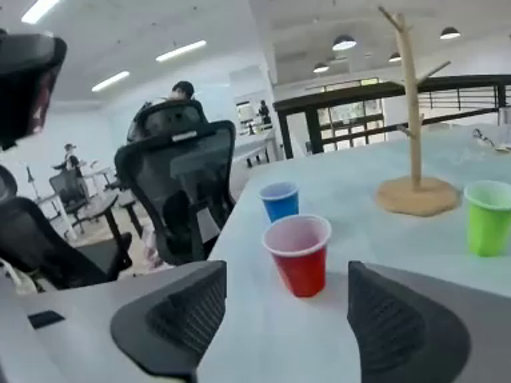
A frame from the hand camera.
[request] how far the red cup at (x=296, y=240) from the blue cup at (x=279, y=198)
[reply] Approximately 4.0 inches.
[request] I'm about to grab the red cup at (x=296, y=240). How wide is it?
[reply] Approximately 2.3 inches.
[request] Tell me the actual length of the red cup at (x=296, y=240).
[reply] Approximately 3.9 inches.
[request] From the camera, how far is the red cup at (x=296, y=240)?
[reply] Approximately 9.9 inches.
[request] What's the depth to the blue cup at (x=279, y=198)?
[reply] Approximately 13.5 inches.
